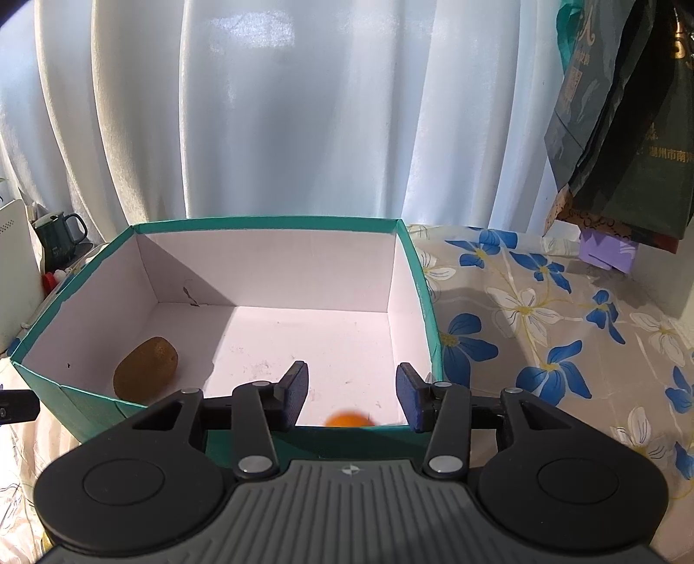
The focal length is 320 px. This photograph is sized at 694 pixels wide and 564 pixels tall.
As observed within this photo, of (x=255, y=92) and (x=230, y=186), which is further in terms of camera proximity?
(x=230, y=186)

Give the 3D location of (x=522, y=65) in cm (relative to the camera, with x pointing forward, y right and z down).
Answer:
(33.3, 24.8, -32.7)

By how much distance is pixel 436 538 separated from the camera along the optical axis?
3.7cm

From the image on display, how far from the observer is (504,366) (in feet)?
0.930

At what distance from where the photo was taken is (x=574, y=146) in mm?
254

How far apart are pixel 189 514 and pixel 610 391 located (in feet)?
1.207

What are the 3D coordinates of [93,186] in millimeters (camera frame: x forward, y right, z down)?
(410, -452, -184)

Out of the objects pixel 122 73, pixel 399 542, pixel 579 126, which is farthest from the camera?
pixel 122 73

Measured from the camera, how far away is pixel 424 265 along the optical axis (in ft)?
1.365

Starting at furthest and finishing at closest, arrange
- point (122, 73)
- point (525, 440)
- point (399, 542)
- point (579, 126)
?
point (122, 73) > point (579, 126) > point (525, 440) > point (399, 542)

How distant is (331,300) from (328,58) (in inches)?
12.56

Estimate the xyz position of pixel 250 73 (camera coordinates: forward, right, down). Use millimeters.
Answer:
(341, -132, -289)

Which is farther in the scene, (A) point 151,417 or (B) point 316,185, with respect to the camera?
(B) point 316,185

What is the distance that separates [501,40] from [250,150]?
39.5cm

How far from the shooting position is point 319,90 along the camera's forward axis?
1.235ft

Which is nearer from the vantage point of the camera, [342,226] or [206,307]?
[342,226]

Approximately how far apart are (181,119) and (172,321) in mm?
271

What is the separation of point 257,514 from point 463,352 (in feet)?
0.935

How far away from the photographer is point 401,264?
27.0cm

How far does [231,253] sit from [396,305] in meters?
0.169

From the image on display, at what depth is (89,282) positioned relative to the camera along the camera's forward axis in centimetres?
22.5

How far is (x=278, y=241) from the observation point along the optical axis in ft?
0.980

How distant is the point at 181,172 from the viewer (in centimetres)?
42.3
